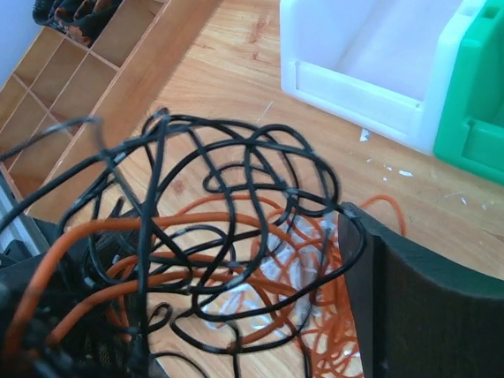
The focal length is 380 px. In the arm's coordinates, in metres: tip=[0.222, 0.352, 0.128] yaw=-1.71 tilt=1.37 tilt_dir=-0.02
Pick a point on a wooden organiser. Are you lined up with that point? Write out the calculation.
Wooden organiser: pixel (73, 81)
Where the gripper would land if lowered straight down: (348, 268)
Error right in the picture ≈ -0.287 m
Error up in the picture ≈ 0.230 m
Picture right, in the arm's axes = (cos(yaw), sin(yaw)) = (cos(-1.71), sin(-1.71)) = (-0.139, -0.990)
Picture up, in the arm's axes = (-sin(yaw), cos(yaw)) = (0.990, -0.139)
Move = error right × picture right + error up × picture up = -0.287 × (-0.139, -0.990) + 0.230 × (0.990, -0.139) = (0.268, 0.252) m
Goal = tip + move = (0.222, 0.352) + (0.268, 0.252) = (0.490, 0.604) m
Distance to move = √(0.268² + 0.252²) = 0.368 m
Lined up (within 0.02 m)? 0.368 ≥ 0.02, so no
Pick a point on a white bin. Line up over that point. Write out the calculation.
White bin: pixel (380, 11)
Where the gripper would land if lowered straight down: (348, 268)
Error right in the picture ≈ 0.050 m
Error up in the picture ≈ 0.194 m
Picture right, in the arm's axes = (cos(yaw), sin(yaw)) = (cos(-1.71), sin(-1.71)) = (-0.139, -0.990)
Picture up, in the arm's axes = (-sin(yaw), cos(yaw)) = (0.990, -0.139)
Move = error right × picture right + error up × picture up = 0.050 × (-0.139, -0.990) + 0.194 × (0.990, -0.139) = (0.185, -0.076) m
Goal = tip + move = (0.222, 0.352) + (0.185, -0.076) = (0.407, 0.276) m
Distance to move = √(0.185² + (-0.076)²) = 0.200 m
Lined up before moving (within 0.02 m)? 0.200 ≥ 0.02, so no
